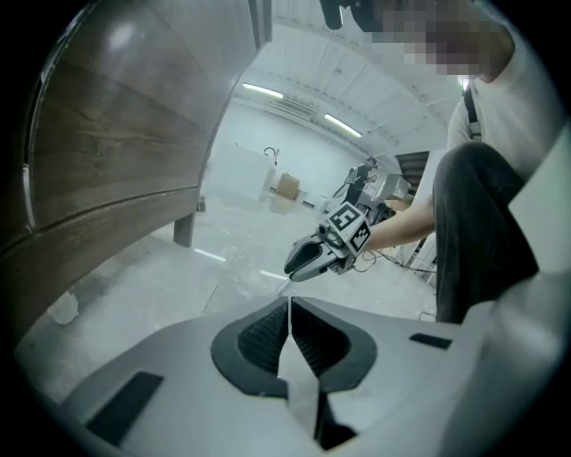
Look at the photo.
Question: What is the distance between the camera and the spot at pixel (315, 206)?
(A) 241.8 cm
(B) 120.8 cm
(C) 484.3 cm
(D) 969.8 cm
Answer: C

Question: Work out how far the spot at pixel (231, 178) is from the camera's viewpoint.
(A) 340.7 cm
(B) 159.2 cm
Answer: B

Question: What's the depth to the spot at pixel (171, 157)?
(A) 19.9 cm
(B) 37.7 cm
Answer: A

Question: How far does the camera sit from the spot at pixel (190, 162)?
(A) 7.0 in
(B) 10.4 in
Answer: B

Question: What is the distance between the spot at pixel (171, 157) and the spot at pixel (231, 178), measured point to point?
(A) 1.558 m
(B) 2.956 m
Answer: A

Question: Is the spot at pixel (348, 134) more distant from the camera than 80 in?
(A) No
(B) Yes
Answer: B

